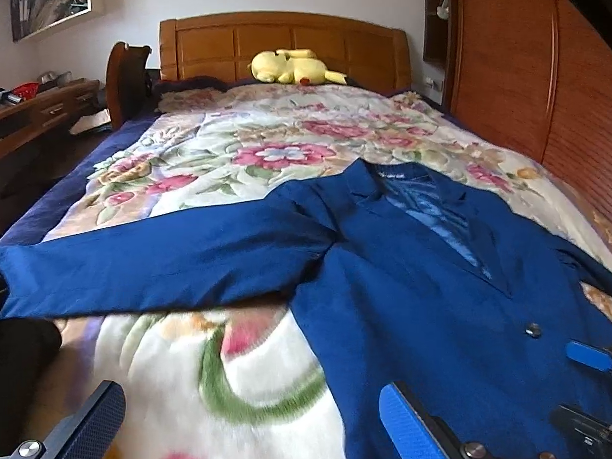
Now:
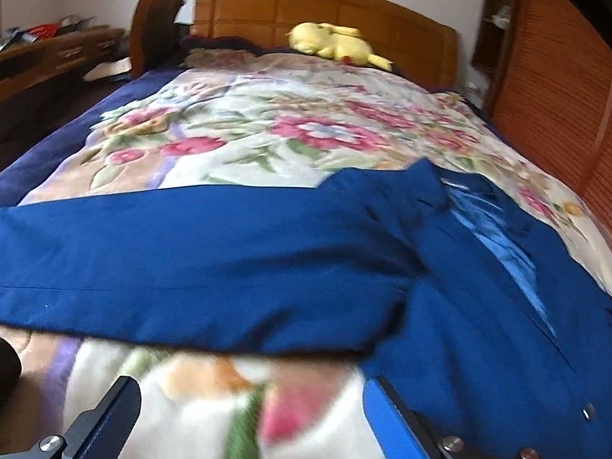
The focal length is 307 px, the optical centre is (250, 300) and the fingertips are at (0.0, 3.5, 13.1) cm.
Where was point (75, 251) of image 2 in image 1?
[93, 264]
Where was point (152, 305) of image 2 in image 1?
[148, 287]
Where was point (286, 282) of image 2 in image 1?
[234, 260]
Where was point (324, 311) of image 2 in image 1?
[257, 272]
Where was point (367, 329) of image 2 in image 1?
[287, 278]
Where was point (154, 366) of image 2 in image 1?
[153, 324]
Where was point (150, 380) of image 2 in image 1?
[151, 331]
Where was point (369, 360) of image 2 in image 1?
[293, 298]
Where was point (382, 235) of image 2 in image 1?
[304, 221]
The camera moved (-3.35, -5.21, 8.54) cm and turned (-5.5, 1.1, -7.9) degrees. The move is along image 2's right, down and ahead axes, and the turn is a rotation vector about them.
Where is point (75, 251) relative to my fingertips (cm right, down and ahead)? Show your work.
In image 1: (93, 264)
Lens distortion: significant, but it mostly cancels in the depth
Without the rotation = (93, 264) rotated by (5.5, -1.1, 7.9) degrees = (91, 211)
Parallax in y = 211 − 251 = -40 px
Pixels from centre = 211 − 300 = -89 px
Depth = (focal length × move down − pixels from centre × move ahead) / parallax = (307 × (-5.21) − (-89) × 8.54) / (-40) = (-1599.47 − (-760.06)) / (-40) = -839.41 / (-40) = 21.0 cm
Right of the camera ≈ -13.8 cm
Down from the camera ≈ -3.8 cm
Offset = (right, down, depth) − fingertips = (-13.8, -3.8, 21.0) − (0.0, 3.5, 13.1) = (-13.8, -7.3, 7.9) cm
If I closed now, would that point be between the fingertips? no
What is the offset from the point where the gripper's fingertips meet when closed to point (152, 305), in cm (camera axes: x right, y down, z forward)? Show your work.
In image 1: (148, 287)
Lens distortion: small
Without the rotation = (148, 287) rotated by (5.5, -1.1, 7.9) degrees = (145, 243)
Parallax in y = 243 − 305 = -62 px
Pixels from centre = 243 − 300 = -57 px
Depth = (focal length × move down − pixels from centre × move ahead) / parallax = (307 × (-5.21) − (-57) × 8.54) / (-62) = (-1599.47 − (-486.78)) / (-62) = -1112.69 / (-62) = 17.9 cm
Right of the camera ≈ -6.0 cm
Down from the camera ≈ 0.3 cm
Offset = (right, down, depth) − fingertips = (-6.0, 0.3, 17.9) − (0.0, 3.5, 13.1) = (-6.0, -3.2, 4.8) cm
If I closed now, would that point be between the fingertips? no
